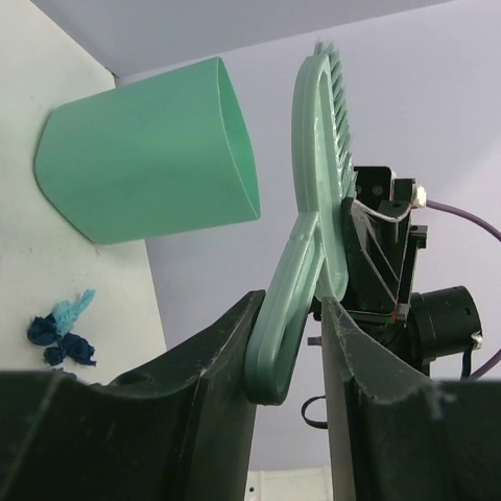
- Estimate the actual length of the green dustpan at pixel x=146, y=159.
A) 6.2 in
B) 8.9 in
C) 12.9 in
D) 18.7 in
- C
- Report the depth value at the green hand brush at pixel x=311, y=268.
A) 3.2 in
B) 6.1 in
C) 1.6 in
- B
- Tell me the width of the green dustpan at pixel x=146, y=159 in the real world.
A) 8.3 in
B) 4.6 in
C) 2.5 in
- A
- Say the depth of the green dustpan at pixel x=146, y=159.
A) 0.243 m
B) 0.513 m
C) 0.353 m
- B
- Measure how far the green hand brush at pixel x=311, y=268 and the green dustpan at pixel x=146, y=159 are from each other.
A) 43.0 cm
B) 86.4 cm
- A
